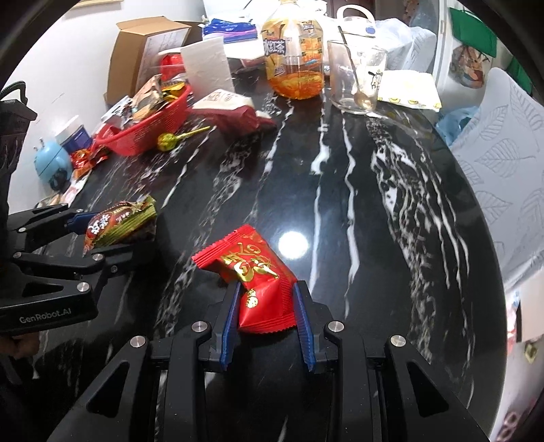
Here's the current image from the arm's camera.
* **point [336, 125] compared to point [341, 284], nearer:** point [341, 284]
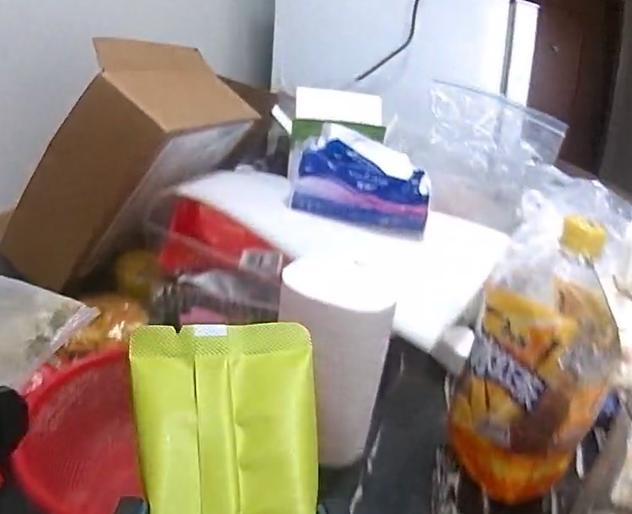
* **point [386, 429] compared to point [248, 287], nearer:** point [386, 429]
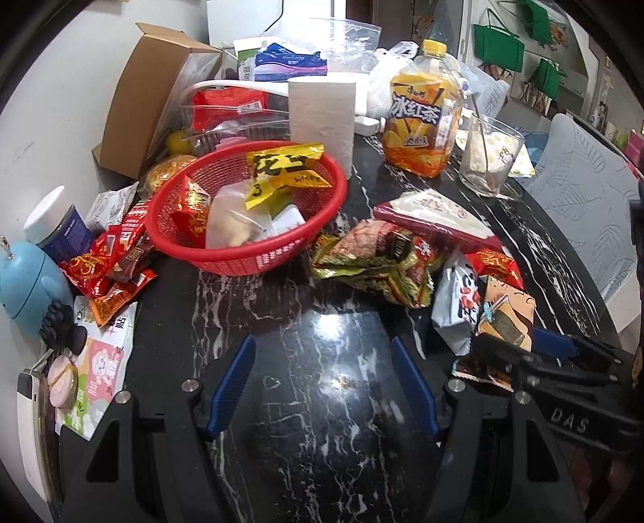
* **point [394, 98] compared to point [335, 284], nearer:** point [335, 284]
